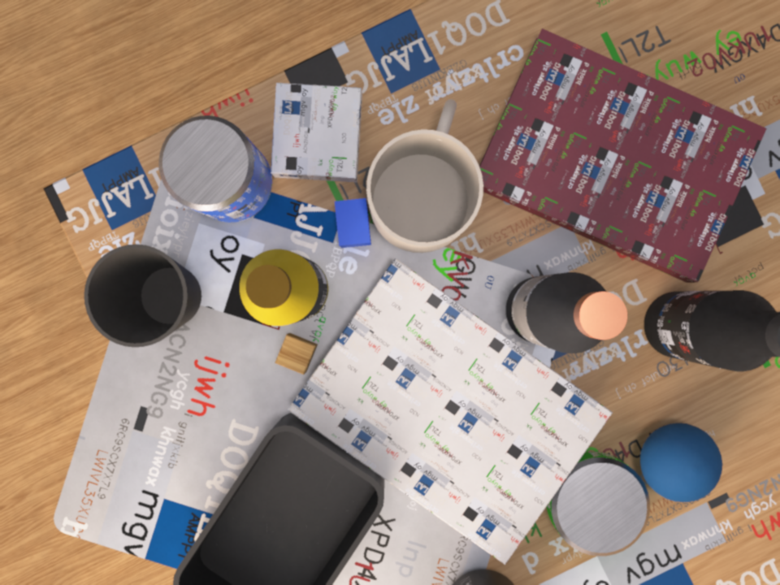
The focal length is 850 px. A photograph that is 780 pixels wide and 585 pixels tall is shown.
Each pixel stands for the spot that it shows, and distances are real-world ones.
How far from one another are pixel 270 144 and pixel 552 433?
0.353 metres

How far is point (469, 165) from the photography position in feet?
2.253

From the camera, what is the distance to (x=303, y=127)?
73.8 cm

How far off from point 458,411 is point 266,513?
0.658 ft

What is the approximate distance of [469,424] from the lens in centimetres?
70.8

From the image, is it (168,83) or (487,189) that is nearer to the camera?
(487,189)

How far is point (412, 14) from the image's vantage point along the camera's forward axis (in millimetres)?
767

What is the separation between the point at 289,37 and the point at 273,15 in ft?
0.153

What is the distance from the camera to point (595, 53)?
0.738 m

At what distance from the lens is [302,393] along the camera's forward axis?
2.323ft

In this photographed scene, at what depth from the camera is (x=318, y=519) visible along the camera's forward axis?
761 millimetres

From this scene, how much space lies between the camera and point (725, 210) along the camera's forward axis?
73.7 cm

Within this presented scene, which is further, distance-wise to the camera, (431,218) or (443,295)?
(431,218)

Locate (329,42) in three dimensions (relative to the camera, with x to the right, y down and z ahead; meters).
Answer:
(-0.101, -0.416, 1.423)

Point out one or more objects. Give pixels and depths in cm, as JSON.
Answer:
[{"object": "ball", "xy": [681, 462], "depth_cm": 70.0}, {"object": "cube", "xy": [296, 353], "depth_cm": 73.8}]

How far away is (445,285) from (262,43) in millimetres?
817

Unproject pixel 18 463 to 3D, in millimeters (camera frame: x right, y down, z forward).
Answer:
(-618, 284, 1419)

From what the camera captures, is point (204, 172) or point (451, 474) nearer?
point (204, 172)
